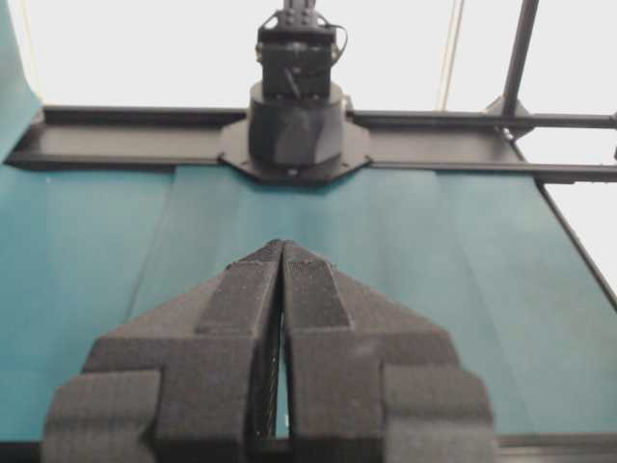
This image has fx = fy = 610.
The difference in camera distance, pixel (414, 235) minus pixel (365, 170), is -13.4 centimeters.
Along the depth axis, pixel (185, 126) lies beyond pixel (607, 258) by 24.4 centimeters.
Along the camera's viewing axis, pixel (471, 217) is 70.3 centimeters out.
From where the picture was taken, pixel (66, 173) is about 78.1 centimeters away.
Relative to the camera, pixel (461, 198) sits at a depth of 74.2 centimeters.
